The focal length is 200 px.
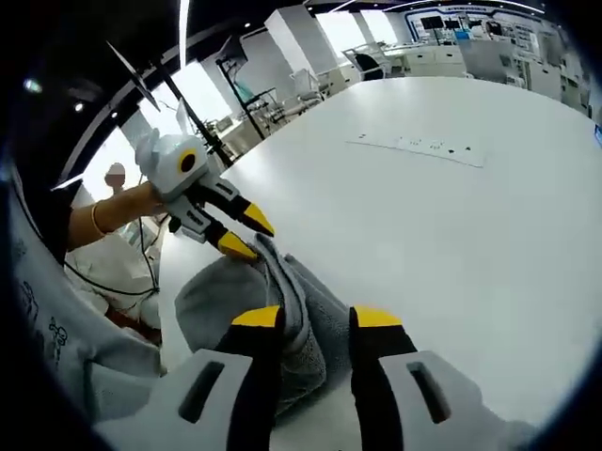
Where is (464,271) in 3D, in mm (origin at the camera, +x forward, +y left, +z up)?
(142, -144, -49)

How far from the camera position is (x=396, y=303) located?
0.158 meters

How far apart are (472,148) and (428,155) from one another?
85mm

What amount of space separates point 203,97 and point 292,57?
218.4cm

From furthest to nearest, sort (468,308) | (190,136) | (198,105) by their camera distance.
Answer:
(198,105) → (190,136) → (468,308)

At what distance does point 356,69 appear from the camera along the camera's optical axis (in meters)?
2.441

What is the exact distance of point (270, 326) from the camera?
8.2 cm

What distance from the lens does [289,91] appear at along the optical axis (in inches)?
162.55

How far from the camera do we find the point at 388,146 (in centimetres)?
33.3

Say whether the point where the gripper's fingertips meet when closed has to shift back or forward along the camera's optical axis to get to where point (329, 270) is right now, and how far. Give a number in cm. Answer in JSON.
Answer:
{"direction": "forward", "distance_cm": 8.9}

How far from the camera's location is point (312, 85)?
8.804 ft

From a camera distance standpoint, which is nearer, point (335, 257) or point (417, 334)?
point (417, 334)

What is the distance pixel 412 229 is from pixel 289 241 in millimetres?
164

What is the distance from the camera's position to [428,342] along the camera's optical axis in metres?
0.120

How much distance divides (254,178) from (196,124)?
1.804ft

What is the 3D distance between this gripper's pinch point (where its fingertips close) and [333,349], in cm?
5.4

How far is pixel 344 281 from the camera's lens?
0.654ft

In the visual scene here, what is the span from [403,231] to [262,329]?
18.1 centimetres

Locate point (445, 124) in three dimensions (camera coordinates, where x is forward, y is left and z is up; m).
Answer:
(0.302, -0.272, 0.191)

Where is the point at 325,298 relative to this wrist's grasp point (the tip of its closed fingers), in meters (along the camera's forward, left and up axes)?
(0.040, -0.002, -0.015)

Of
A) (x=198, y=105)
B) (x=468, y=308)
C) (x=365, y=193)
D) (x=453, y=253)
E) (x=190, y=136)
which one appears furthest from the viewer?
(x=198, y=105)

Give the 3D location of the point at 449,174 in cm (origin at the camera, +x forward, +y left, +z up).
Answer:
(22.4, -19.2, 6.2)

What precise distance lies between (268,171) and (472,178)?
0.443 m

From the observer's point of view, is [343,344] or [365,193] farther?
[365,193]

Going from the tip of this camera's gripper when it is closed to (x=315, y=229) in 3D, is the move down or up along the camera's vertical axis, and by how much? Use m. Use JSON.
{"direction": "up", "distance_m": 0.041}

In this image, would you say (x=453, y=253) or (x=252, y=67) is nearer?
(x=453, y=253)

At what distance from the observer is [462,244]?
0.520 ft
